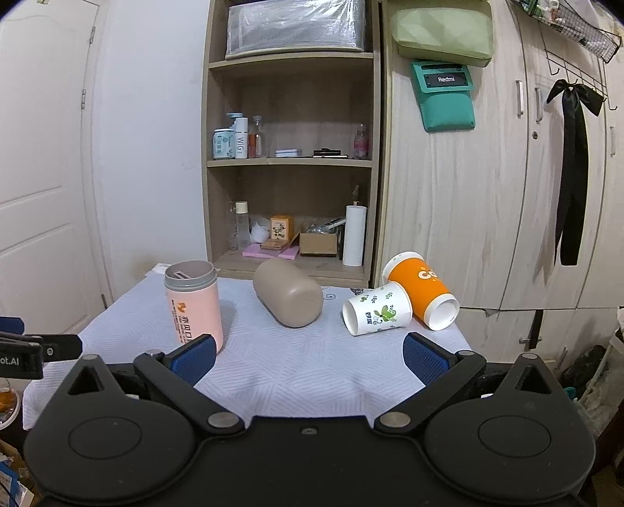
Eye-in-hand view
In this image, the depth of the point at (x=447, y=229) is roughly 66 centimeters.
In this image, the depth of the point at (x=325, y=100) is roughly 89 centimeters.
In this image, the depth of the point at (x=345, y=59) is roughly 62 centimeters.
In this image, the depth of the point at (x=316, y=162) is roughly 72 centimeters.
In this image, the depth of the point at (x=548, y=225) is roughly 60 centimeters.
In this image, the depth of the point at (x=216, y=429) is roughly 5 centimeters.
